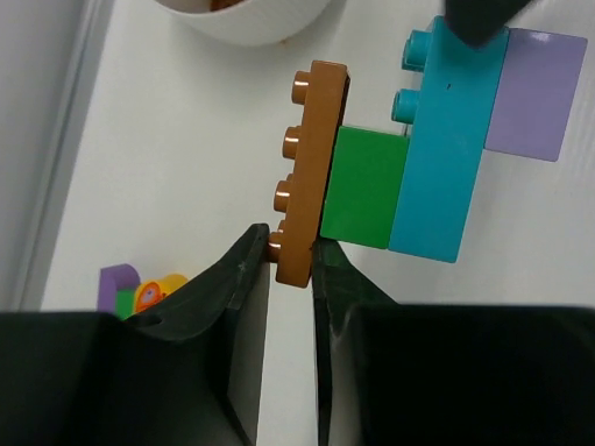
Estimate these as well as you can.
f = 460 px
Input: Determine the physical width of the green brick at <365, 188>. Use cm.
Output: 1.9cm
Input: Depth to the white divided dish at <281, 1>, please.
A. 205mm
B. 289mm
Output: B. 289mm
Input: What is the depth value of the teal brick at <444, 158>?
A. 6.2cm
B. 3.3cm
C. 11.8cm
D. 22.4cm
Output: C. 11.8cm
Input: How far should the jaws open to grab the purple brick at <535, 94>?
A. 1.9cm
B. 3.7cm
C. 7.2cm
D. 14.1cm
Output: A. 1.9cm
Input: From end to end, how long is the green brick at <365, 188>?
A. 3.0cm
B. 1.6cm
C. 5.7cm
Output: A. 3.0cm
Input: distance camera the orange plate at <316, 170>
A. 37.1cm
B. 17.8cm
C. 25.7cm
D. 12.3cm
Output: D. 12.3cm
